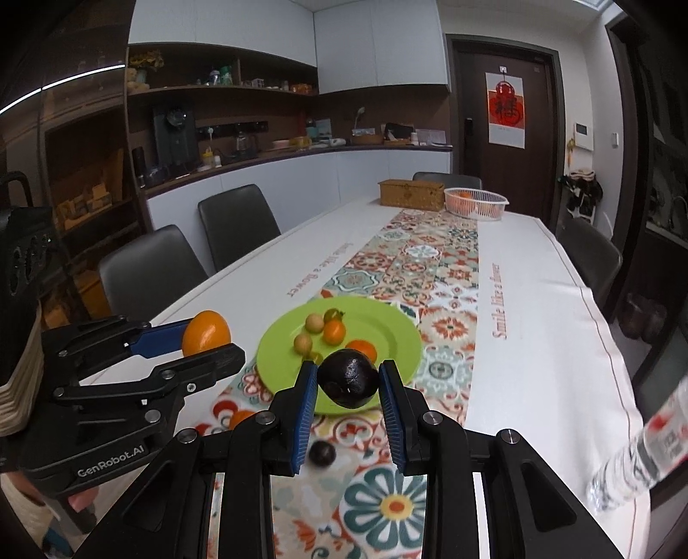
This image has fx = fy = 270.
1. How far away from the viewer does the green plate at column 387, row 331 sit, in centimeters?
36.8 cm
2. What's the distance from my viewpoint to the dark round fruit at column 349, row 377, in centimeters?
11.1 cm
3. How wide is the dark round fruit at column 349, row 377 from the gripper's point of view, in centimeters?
2.5 cm
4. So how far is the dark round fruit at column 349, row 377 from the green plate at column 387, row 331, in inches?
10.4 in
